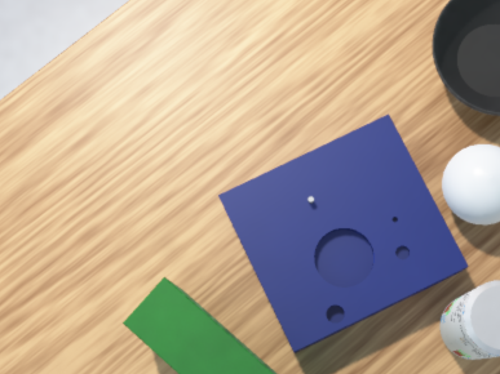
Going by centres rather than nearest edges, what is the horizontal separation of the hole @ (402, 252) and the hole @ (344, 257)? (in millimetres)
About 47 mm.
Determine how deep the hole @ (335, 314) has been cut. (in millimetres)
About 10 mm.
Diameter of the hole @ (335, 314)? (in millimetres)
About 15 mm.
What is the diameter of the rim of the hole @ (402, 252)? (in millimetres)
About 11 mm.
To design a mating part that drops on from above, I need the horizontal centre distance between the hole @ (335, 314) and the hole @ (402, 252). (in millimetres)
About 74 mm.
